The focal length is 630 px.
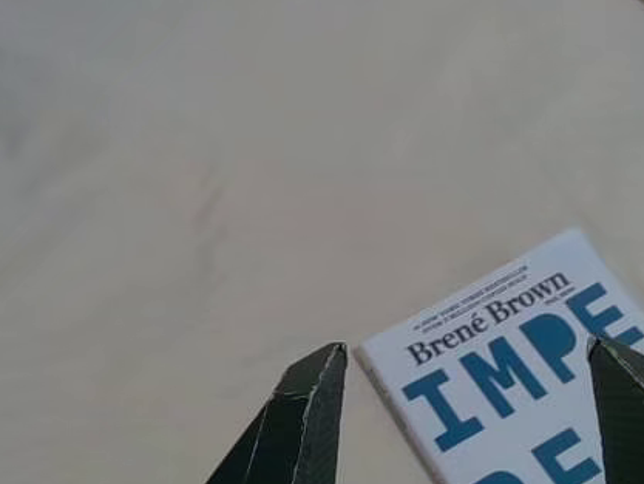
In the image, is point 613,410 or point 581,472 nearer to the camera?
point 613,410

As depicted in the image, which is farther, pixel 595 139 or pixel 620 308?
pixel 595 139

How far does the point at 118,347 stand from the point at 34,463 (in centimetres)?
6.6

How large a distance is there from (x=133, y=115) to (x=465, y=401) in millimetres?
298

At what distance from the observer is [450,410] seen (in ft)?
0.984

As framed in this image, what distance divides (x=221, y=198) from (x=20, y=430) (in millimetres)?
172

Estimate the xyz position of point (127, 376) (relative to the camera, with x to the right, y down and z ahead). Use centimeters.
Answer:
(-9.5, 6.7, 31.8)

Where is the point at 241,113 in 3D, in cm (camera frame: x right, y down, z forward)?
(-5.5, -9.0, 46.0)

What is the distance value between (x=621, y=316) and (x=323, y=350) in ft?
0.868

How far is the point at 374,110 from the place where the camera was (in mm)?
472

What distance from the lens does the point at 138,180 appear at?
41.1 cm

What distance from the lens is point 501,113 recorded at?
481 mm

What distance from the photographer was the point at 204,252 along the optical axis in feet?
1.226

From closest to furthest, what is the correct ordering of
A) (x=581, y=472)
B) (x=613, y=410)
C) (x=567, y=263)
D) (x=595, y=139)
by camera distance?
(x=613, y=410) → (x=581, y=472) → (x=567, y=263) → (x=595, y=139)

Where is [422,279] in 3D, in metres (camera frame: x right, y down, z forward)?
(0.059, 0.022, 0.366)

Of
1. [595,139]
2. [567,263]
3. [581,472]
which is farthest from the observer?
[595,139]

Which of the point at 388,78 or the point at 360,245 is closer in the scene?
the point at 360,245

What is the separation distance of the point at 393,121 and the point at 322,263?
0.480 feet

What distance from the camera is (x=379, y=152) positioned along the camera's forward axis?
441mm

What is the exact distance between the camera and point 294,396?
90 millimetres

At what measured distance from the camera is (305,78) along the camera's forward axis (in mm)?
494

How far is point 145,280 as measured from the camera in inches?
14.13

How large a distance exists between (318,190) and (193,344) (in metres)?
0.134
